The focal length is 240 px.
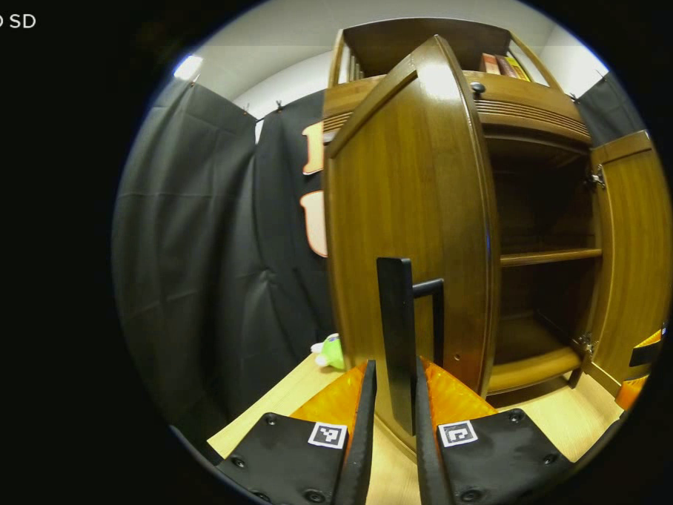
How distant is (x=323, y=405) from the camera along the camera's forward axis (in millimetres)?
92

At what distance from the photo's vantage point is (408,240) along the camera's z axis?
6.63 inches

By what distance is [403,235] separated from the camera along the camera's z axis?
172 mm

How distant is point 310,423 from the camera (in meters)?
0.073

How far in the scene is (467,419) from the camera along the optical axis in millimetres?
64

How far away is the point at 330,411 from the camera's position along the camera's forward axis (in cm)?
8.7

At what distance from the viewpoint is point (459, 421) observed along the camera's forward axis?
2.53 inches

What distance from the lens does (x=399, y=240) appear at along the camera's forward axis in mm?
177

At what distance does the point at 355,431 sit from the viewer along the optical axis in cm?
7.0
